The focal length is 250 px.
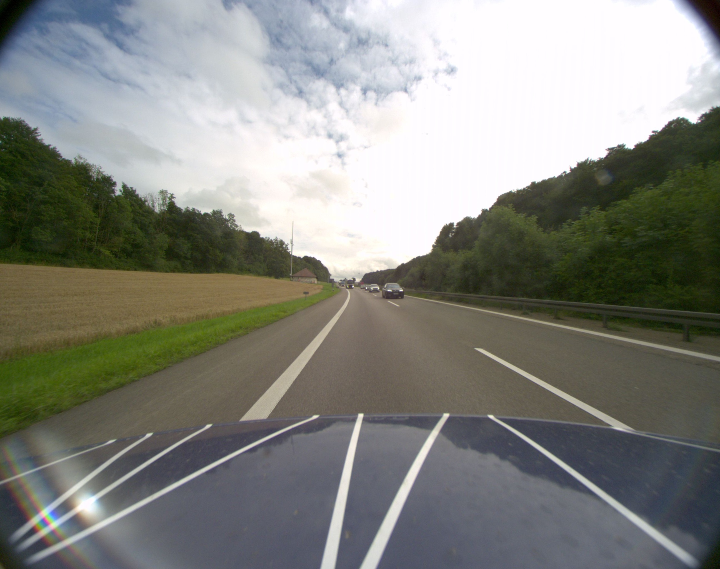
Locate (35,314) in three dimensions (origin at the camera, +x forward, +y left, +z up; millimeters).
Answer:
(11907, 15347, -1272)

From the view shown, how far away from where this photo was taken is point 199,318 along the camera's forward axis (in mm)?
15785

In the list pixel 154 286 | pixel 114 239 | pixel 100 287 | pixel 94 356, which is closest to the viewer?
pixel 94 356

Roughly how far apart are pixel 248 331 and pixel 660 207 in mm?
16690

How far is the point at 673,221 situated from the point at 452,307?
32.5ft

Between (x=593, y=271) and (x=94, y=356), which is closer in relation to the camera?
(x=94, y=356)

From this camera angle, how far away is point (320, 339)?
7950mm

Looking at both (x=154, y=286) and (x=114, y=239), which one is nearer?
(x=154, y=286)

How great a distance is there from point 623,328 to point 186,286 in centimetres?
4355

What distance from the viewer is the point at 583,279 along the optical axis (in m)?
11.3

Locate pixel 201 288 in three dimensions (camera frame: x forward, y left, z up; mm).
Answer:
(35215, 22249, -197)

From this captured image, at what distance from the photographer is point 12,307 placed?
12.7 metres

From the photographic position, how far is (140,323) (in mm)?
12102

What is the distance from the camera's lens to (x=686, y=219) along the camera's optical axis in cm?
894

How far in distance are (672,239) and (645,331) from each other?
129 inches

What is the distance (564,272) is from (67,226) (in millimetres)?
79713

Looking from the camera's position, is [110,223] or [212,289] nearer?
[212,289]

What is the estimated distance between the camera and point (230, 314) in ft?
63.2

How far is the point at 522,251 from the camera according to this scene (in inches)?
578

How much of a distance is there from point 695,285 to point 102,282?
152 ft

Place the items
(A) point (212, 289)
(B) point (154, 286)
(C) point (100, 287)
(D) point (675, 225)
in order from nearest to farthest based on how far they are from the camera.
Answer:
(D) point (675, 225) < (C) point (100, 287) < (B) point (154, 286) < (A) point (212, 289)

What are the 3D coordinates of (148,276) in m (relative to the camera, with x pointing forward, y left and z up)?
(45.78, 38.63, 1.89)

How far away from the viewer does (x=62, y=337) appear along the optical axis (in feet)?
29.6
